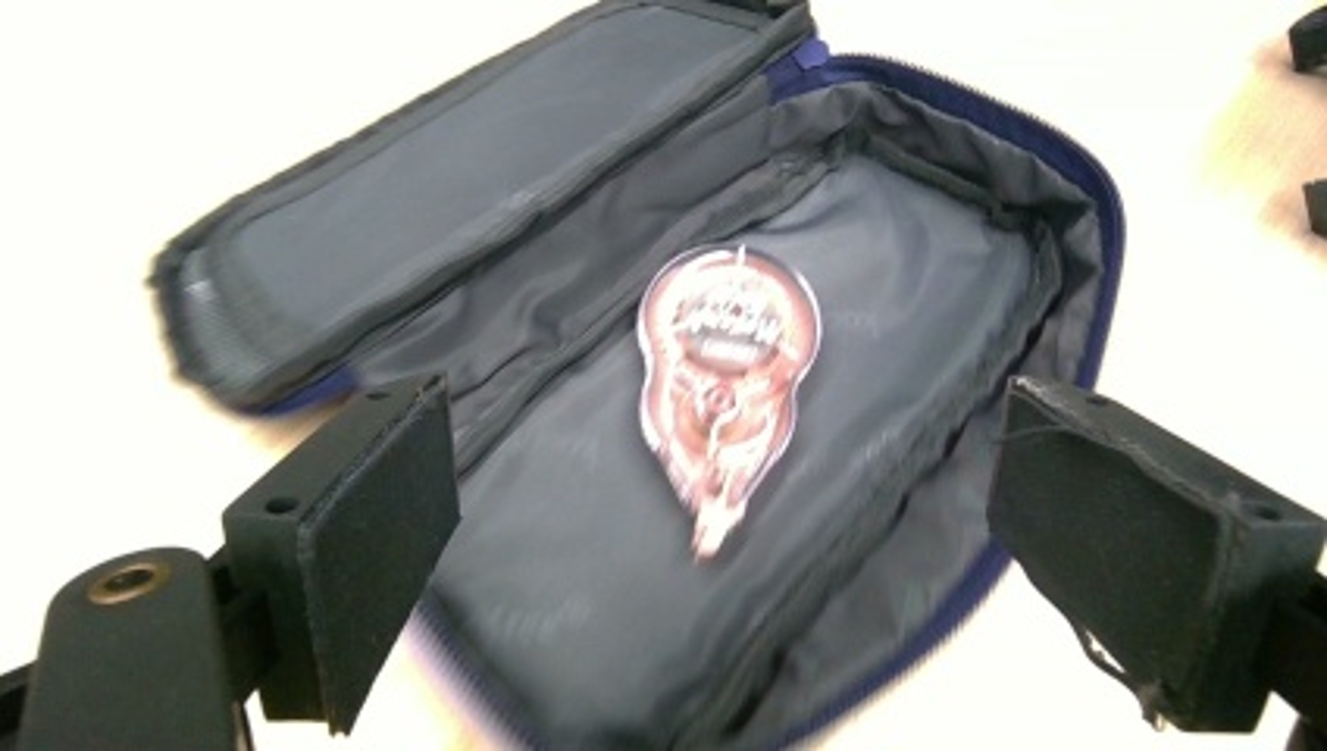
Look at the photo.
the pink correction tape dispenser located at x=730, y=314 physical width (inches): 1.8
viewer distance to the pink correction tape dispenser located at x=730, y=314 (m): 0.219
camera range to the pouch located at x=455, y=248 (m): 0.182
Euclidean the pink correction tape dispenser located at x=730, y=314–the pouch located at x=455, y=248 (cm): 8.7
